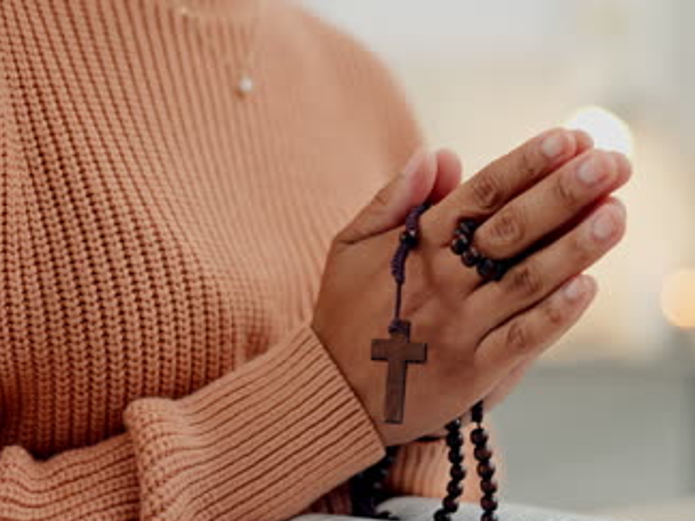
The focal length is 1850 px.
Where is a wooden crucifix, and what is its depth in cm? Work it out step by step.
Pixel: (397, 367)
Opposite edges: (393, 423), (402, 320)
Size in pixels = √((402 − 393)² + (423 − 320)²) = 103 px
Physical size ≈ 5.2 cm
Distance from the camera = focal length × physical size ÷ size in pixels = 1850 × 5.2 ÷ 103 = 93.4 cm
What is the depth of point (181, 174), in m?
1.08
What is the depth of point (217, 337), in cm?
102.7
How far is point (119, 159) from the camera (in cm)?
104.4
